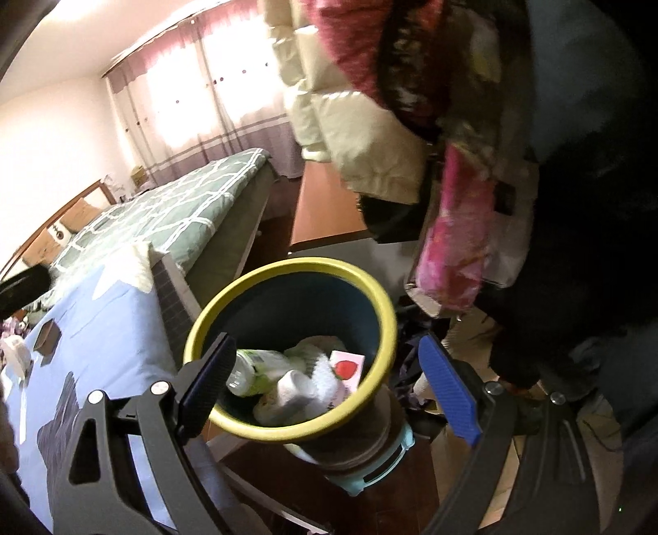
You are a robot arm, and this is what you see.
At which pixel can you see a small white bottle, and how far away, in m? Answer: 294,391, 0.270 m
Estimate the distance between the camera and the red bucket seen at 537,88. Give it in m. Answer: not found
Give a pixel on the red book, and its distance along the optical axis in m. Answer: can't see any red book
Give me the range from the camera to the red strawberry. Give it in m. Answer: 0.340 m
